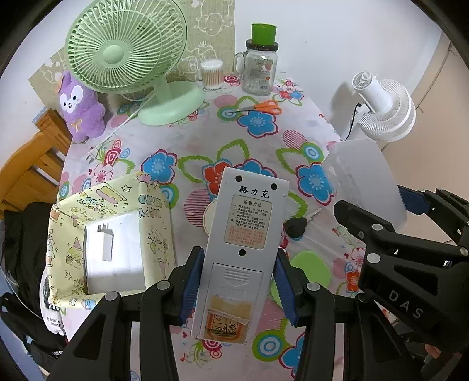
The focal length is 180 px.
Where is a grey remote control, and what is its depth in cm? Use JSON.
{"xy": [243, 237], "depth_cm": 10.7}
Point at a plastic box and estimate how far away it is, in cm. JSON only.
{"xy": [360, 179], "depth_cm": 10.6}
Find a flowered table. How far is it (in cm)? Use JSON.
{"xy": [202, 138], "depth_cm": 33.5}
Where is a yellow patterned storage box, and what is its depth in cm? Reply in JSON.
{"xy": [117, 234], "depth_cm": 25.4}
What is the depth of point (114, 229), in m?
0.257
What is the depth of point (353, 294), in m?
0.223
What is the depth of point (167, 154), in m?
0.321
